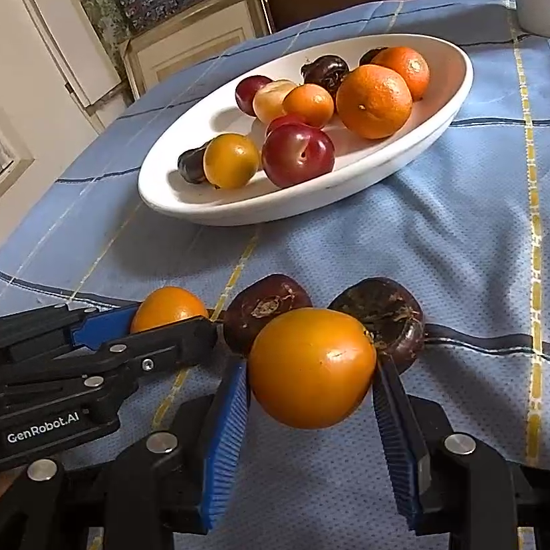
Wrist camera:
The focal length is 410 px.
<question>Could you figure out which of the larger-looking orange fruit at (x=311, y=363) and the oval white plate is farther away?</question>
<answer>oval white plate</answer>
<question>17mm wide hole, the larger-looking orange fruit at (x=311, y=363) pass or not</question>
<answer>no</answer>
